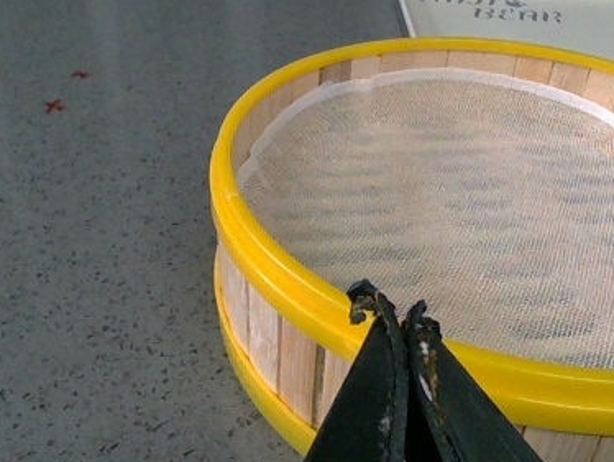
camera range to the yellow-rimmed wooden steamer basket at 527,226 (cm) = 25
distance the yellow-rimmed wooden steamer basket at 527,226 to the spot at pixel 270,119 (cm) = 11
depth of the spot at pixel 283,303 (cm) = 17
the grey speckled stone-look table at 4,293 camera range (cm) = 26
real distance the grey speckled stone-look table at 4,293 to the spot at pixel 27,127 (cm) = 14
